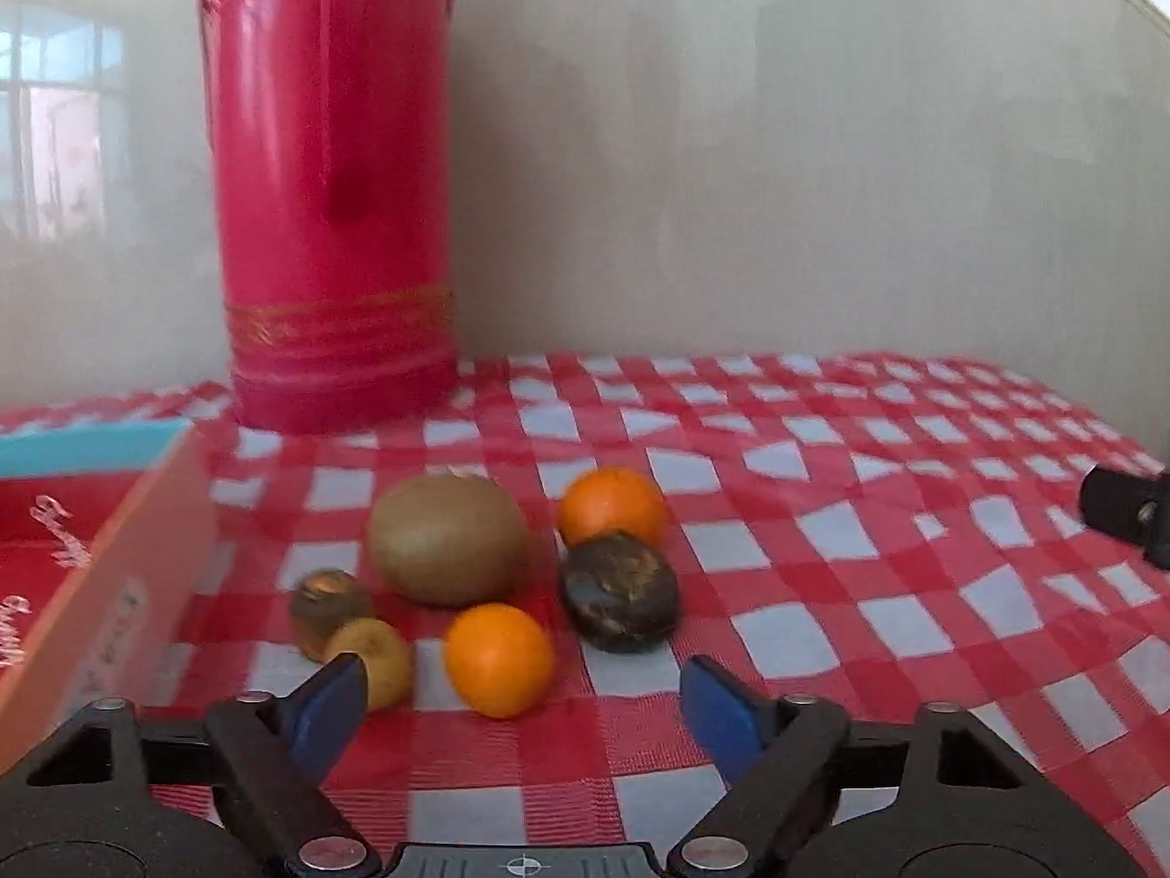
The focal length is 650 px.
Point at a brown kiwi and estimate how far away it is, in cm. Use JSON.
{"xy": [449, 539], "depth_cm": 21.5}
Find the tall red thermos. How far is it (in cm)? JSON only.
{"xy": [334, 170], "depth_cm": 27.1}
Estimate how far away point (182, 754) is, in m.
0.082
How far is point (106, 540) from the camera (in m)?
0.162
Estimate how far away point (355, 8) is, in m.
0.220
